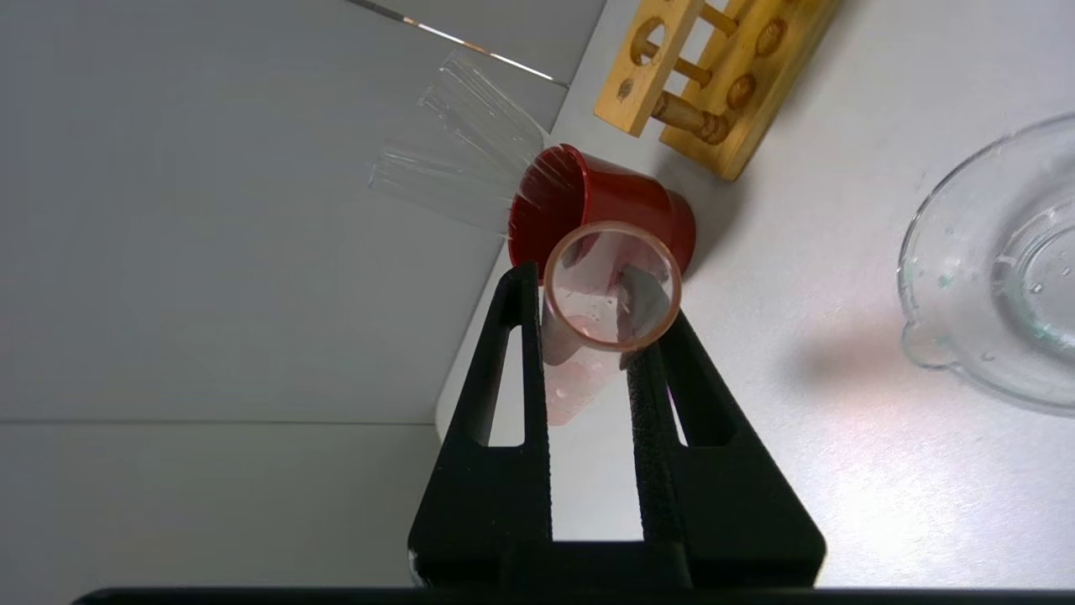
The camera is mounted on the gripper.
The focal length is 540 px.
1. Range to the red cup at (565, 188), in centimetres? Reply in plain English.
It's about 33.7 centimetres away.
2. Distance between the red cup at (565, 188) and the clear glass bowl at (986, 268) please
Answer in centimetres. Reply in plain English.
Approximately 21.0 centimetres.
